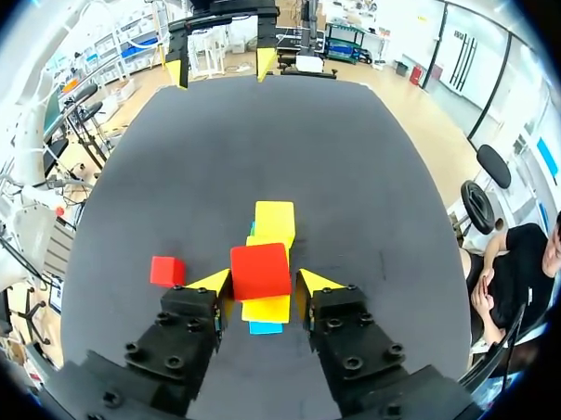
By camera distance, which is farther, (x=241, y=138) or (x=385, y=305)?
(x=241, y=138)

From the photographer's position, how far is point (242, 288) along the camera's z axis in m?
0.093

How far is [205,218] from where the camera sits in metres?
0.241

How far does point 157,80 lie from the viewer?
7.346ft

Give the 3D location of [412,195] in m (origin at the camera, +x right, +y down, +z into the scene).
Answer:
(0.224, -0.022, 0.277)

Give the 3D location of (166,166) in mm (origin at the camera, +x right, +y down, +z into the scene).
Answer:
(-190, -72, 283)

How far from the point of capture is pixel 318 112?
1.228ft

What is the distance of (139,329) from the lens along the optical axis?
0.158m

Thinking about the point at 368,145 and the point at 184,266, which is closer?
the point at 184,266

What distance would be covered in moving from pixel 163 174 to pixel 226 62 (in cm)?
327.0

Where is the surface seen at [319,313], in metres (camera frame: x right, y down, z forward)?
(0.016, 0.042, 0.071)

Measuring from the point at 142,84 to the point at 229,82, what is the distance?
335.1 cm

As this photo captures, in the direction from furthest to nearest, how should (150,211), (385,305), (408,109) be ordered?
1. (408,109)
2. (150,211)
3. (385,305)

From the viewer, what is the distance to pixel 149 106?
392mm

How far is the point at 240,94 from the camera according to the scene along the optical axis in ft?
1.333

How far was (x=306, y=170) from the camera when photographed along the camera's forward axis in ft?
0.948

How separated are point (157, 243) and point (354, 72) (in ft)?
11.294

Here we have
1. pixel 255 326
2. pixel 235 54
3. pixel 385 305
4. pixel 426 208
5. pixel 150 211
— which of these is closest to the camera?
pixel 255 326

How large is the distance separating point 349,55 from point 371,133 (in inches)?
145.55

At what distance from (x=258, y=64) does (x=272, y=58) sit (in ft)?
0.054

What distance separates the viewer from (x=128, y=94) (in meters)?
1.958

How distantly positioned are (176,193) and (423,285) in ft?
1.227

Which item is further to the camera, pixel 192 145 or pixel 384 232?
pixel 192 145
